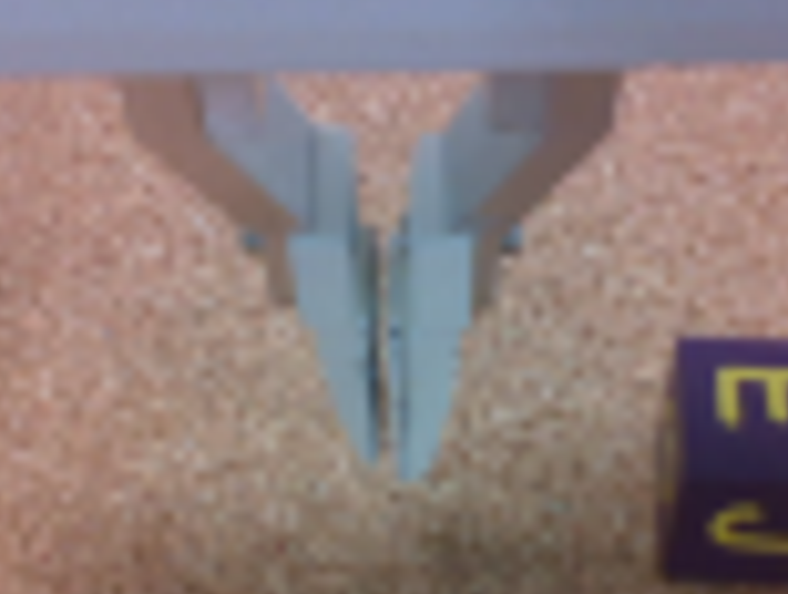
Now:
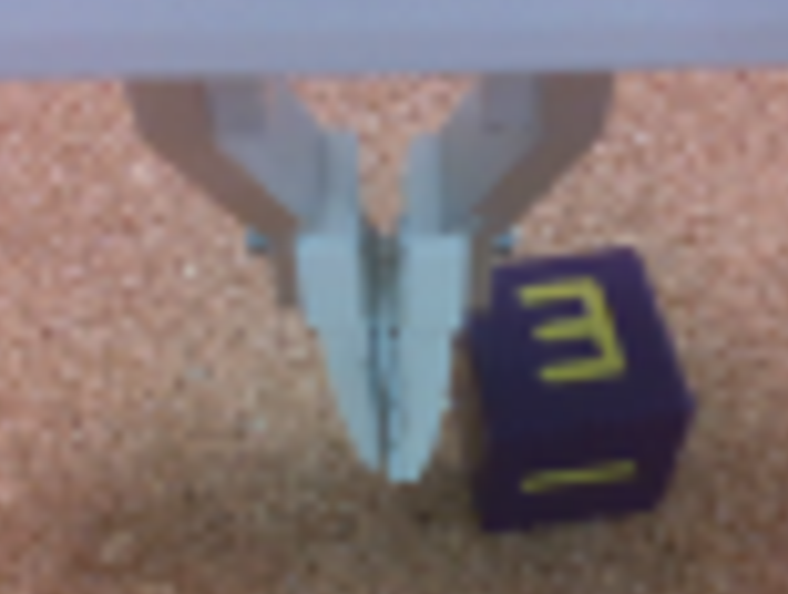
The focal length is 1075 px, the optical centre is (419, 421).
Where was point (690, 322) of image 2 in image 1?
out of view
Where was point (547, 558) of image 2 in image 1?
out of view
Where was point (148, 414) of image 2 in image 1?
[532, 555]
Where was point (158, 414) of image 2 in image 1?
[541, 553]
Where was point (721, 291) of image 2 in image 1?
out of view
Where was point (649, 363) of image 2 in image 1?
out of view
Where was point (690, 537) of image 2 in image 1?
out of view
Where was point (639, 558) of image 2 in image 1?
out of view
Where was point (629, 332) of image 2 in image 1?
out of view
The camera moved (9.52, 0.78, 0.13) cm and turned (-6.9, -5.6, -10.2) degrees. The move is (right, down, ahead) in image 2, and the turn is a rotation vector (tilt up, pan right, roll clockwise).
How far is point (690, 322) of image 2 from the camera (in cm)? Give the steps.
Same point in image 1: out of view, so can't triangulate
Depth by eye ≈ 22.7 cm
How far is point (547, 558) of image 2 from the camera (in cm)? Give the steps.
Same point in image 1: out of view, so can't triangulate
Depth by eye ≈ 19.7 cm
